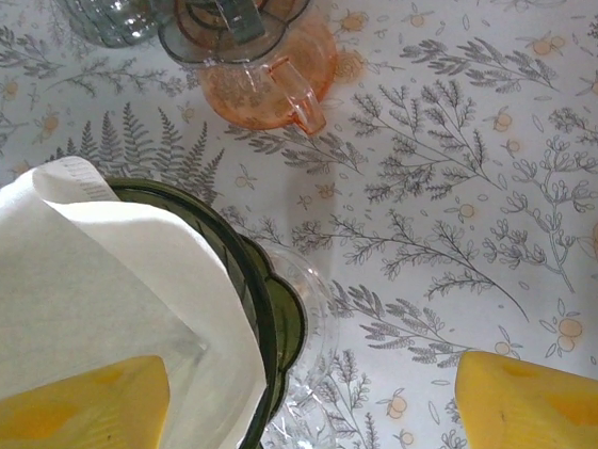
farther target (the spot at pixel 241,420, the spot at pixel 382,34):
the spot at pixel 382,34
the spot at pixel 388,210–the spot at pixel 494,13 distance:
17 centimetres
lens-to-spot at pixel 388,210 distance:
29 centimetres
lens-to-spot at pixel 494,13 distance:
30 centimetres
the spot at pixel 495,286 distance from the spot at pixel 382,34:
20 centimetres
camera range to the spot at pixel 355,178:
29 centimetres
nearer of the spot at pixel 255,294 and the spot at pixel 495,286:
the spot at pixel 255,294
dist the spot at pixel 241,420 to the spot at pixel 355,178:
21 centimetres
